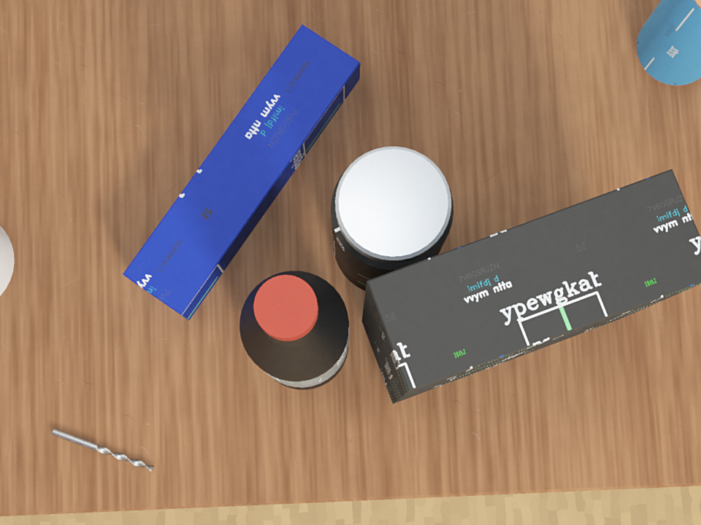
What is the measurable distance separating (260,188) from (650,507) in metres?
1.020

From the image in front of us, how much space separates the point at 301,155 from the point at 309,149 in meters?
0.012

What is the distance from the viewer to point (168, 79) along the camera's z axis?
82.4 cm

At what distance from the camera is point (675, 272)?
23.43 inches

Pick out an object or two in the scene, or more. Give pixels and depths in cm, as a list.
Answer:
- bottle (296,329): 56.8 cm

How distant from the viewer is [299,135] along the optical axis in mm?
779

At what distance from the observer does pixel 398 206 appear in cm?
66.2

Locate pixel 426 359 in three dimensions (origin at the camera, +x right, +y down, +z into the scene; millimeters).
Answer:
(37, 47, 589)

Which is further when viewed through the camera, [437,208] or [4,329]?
[4,329]

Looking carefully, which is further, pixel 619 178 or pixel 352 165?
pixel 619 178

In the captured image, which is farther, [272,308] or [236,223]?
[236,223]

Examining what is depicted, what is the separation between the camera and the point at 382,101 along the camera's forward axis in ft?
2.697

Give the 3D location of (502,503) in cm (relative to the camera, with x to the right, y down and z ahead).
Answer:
(20.1, 32.1, 160.6)

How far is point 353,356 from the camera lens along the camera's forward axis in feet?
2.614

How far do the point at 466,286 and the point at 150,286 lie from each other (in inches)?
9.87

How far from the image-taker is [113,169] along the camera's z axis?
0.815 m

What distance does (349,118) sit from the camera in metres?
0.820

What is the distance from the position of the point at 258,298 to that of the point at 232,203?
212 millimetres
